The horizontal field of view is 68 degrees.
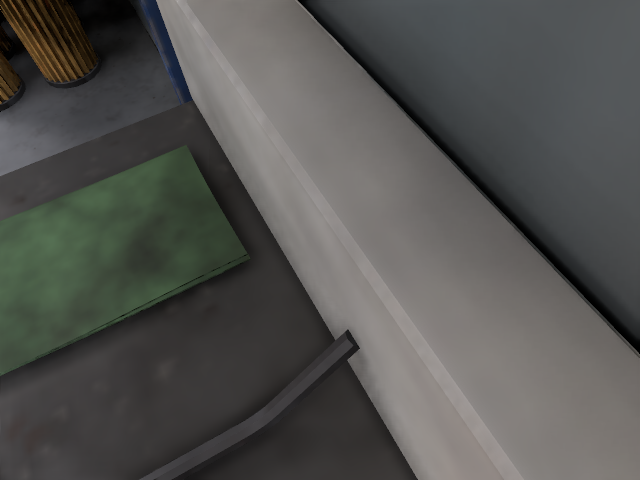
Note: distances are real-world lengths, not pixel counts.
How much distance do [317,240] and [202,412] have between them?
0.119 meters

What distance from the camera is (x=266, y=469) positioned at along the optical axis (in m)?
0.224

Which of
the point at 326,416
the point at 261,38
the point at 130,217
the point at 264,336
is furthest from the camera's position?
the point at 130,217

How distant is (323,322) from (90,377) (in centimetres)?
12.8

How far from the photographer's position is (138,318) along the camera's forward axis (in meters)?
0.272

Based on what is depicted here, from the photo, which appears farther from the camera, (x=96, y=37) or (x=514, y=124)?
(x=96, y=37)

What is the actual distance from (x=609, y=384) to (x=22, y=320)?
283 mm

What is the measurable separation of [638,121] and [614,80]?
0.034ft

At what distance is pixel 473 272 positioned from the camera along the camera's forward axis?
13.9cm

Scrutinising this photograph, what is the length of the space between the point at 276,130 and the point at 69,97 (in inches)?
36.47

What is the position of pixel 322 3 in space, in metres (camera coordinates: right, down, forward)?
(0.001, -0.108, 0.219)

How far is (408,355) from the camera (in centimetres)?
13.9

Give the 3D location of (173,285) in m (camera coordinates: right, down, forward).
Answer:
(-0.084, 0.026, 0.274)

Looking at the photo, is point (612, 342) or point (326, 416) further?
point (326, 416)

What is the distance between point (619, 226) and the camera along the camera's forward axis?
12.1 centimetres

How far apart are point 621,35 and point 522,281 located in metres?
0.066

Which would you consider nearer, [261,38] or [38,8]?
[261,38]

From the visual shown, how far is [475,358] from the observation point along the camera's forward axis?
125 mm

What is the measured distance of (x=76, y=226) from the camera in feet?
1.000

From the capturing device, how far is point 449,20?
145 mm

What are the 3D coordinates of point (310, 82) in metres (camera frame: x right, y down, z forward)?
(-0.004, -0.063, 0.190)

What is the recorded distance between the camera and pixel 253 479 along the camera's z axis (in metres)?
0.222

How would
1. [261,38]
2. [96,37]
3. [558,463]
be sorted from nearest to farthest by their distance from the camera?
1. [558,463]
2. [261,38]
3. [96,37]
